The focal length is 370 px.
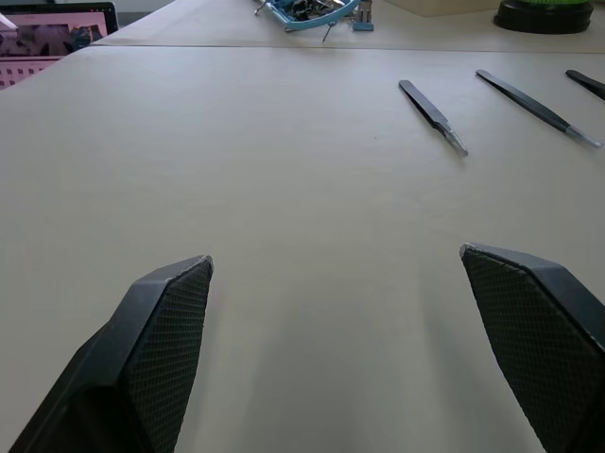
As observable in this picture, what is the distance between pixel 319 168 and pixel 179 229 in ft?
0.245

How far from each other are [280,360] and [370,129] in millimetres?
150

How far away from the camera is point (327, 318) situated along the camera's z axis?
0.396 feet

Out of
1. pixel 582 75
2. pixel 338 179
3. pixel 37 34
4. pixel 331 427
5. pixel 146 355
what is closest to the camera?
pixel 146 355

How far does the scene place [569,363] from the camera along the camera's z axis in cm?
6.1

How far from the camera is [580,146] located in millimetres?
200

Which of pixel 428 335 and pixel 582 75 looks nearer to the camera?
pixel 428 335

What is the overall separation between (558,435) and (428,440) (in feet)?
0.112

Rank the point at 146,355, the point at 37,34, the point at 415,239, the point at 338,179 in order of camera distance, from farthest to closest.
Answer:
1. the point at 37,34
2. the point at 338,179
3. the point at 415,239
4. the point at 146,355

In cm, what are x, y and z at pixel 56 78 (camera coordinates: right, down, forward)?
(-19.3, -11.5, 28.8)

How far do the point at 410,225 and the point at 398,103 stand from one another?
4.78 inches

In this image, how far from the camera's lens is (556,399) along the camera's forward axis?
6.4 centimetres

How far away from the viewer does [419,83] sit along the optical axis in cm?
26.8

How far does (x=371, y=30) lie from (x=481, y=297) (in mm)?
363

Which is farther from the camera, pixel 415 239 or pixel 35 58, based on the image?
pixel 35 58

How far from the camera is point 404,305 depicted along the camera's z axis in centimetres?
12.3

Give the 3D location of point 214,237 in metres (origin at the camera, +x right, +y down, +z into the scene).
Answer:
(-0.035, 0.005, 0.149)

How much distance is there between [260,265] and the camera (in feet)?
0.450

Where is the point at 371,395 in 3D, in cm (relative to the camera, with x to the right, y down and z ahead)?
(1.9, 4.7, 10.1)

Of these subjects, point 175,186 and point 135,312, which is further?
point 175,186

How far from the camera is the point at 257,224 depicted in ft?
0.509

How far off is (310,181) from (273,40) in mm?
244

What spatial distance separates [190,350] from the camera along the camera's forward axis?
8.8 centimetres
